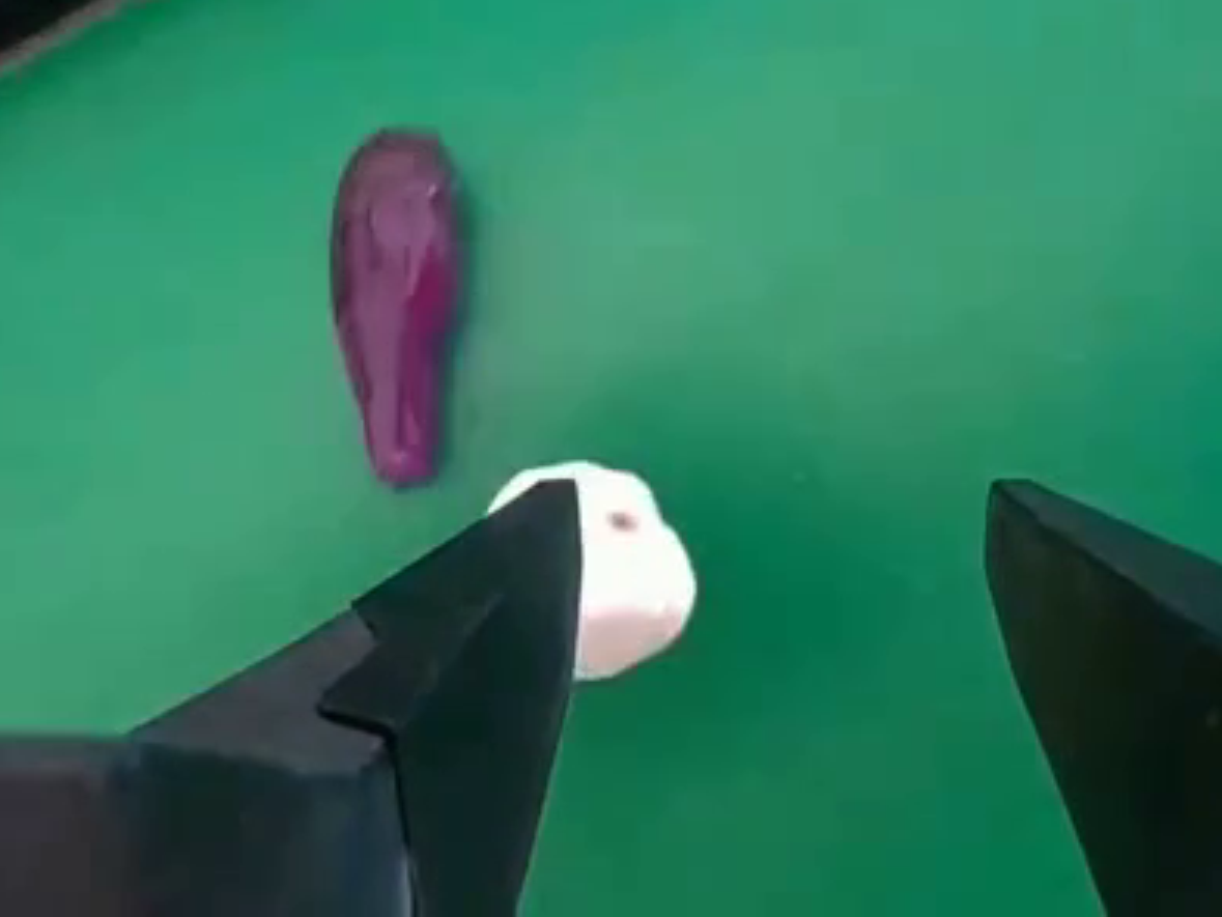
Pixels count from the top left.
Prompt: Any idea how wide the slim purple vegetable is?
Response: Around 0.020 metres.

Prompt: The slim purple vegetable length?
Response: Around 0.059 metres.

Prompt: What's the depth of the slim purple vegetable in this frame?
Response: Around 0.166 metres.

